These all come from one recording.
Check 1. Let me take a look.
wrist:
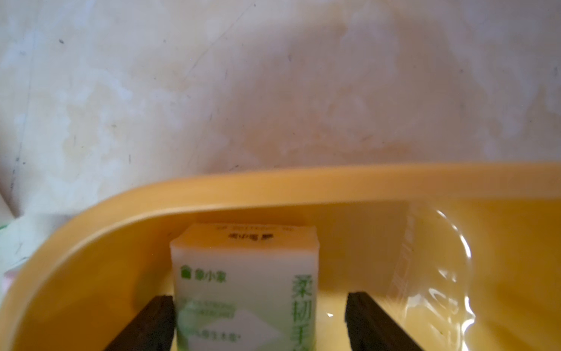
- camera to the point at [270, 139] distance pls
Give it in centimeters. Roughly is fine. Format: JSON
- {"answer_cm": 11}
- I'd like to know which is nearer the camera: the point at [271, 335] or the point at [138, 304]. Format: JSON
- {"answer": "point at [271, 335]"}
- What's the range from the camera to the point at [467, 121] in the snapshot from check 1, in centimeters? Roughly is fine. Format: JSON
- {"answer_cm": 11}
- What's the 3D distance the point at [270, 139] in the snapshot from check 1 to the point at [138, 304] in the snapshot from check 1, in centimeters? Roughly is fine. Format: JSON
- {"answer_cm": 9}
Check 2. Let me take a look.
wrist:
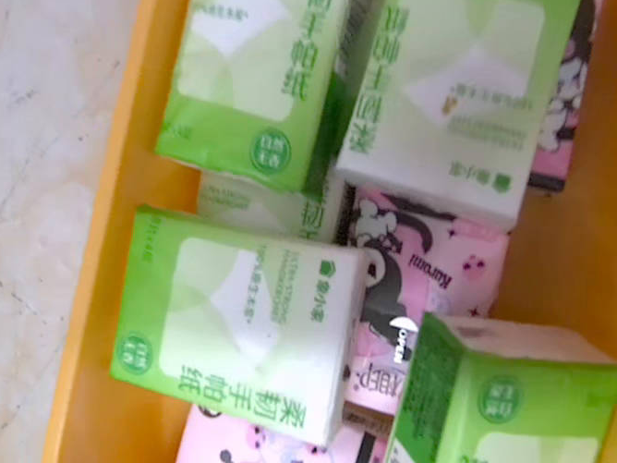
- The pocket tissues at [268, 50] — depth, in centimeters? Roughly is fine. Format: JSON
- {"answer_cm": 18}
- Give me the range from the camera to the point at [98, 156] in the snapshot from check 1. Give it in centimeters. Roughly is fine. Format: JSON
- {"answer_cm": 11}
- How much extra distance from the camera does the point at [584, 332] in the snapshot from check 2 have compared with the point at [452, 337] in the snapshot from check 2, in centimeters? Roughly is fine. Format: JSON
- {"answer_cm": 5}
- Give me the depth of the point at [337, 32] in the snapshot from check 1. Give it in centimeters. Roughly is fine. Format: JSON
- {"answer_cm": 11}
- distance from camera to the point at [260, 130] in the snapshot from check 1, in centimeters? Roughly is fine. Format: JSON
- {"answer_cm": 11}
